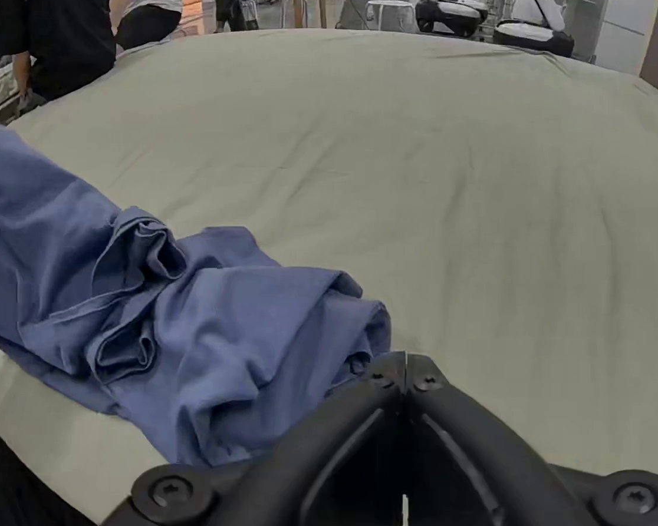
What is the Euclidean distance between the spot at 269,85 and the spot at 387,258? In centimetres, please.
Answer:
43.7 centimetres
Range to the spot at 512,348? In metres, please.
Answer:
0.192 metres
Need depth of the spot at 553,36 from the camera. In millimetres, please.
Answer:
1790 millimetres
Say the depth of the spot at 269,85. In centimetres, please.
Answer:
53.0 centimetres
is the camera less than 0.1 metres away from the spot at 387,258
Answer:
No
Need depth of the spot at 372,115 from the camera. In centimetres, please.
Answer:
42.1 centimetres
